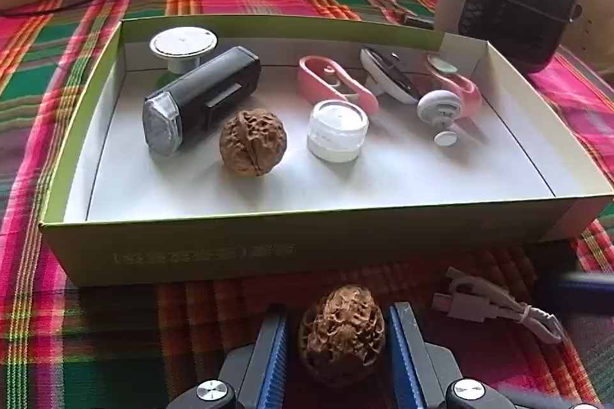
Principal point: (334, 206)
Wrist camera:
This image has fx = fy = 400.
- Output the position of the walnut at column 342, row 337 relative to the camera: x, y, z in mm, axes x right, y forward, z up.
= (2, 102, -33)
